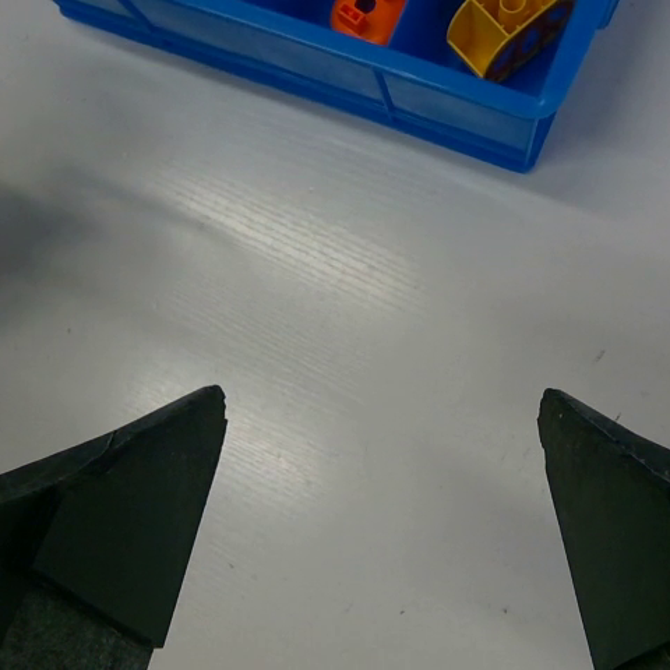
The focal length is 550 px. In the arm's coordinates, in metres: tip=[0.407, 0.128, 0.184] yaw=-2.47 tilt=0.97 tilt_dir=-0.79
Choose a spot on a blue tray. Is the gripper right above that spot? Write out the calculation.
Blue tray: pixel (411, 84)
Spot straight below the gripper: (439, 388)
Error right in the image ≈ -0.007 m
Error up in the image ≈ 0.147 m
Image right, in the arm's axes = (cos(yaw), sin(yaw)) = (cos(-2.47), sin(-2.47)) = (-0.783, -0.622)
Image up, in the arm's axes = (-sin(yaw), cos(yaw)) = (0.622, -0.783)
Move = error right × image right + error up × image up = -0.007 × (-0.783, -0.622) + 0.147 × (0.622, -0.783) = (0.097, -0.111) m
Goal = tip + move = (0.407, 0.128) + (0.097, -0.111) = (0.504, 0.017) m
Distance to move = √(0.097² + (-0.111)²) = 0.147 m
Lined up (within 0.02 m)? 0.147 ≥ 0.02, so no
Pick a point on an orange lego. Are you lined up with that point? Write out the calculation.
Orange lego: pixel (374, 27)
Spot straight below the gripper: (439, 388)
Error right in the image ≈ -0.036 m
Error up in the image ≈ 0.212 m
Image right, in the arm's axes = (cos(yaw), sin(yaw)) = (cos(-2.47), sin(-2.47)) = (-0.783, -0.622)
Image up, in the arm's axes = (-sin(yaw), cos(yaw)) = (0.622, -0.783)
Move = error right × image right + error up × image up = -0.036 × (-0.783, -0.622) + 0.212 × (0.622, -0.783) = (0.160, -0.144) m
Goal = tip + move = (0.407, 0.128) + (0.160, -0.144) = (0.567, -0.016) m
Distance to move = √(0.160² + (-0.144)²) = 0.215 m
Lined up (within 0.02 m)? 0.215 ≥ 0.02, so no
